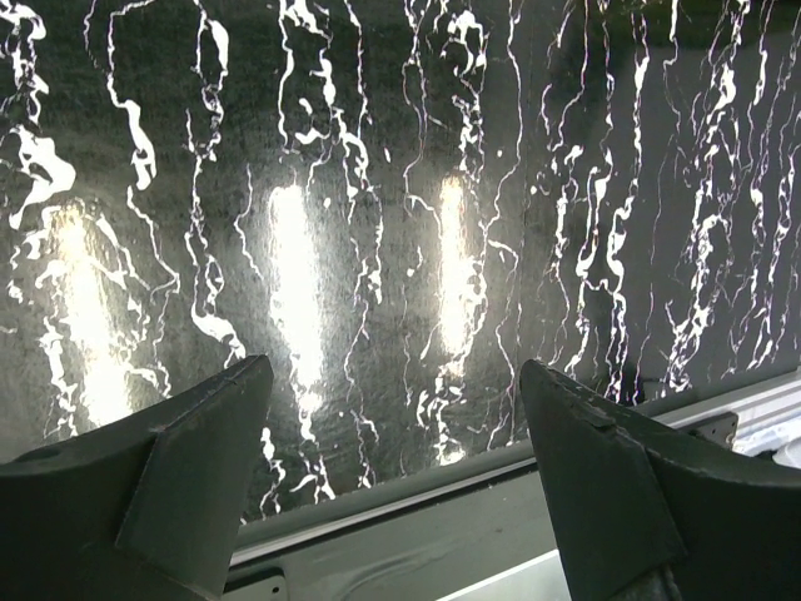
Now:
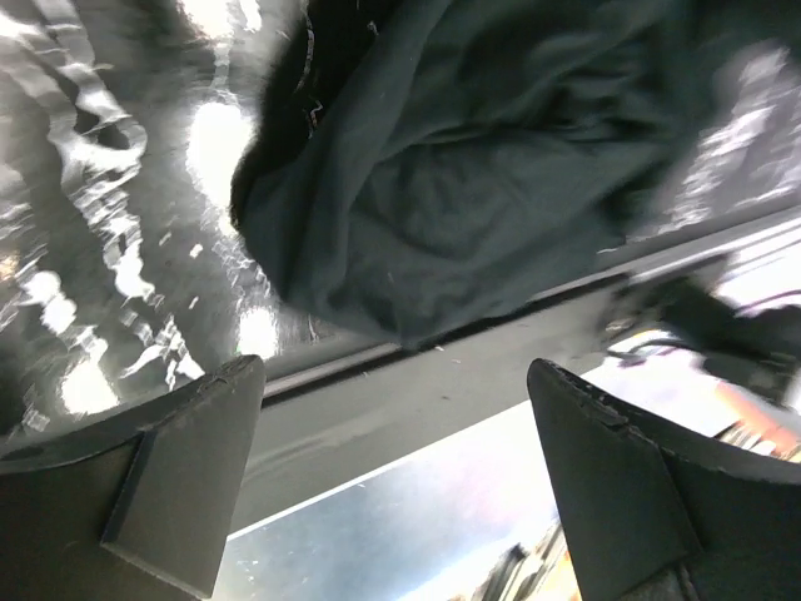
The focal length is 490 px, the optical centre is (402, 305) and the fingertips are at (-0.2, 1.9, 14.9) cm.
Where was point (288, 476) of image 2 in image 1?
[381, 588]
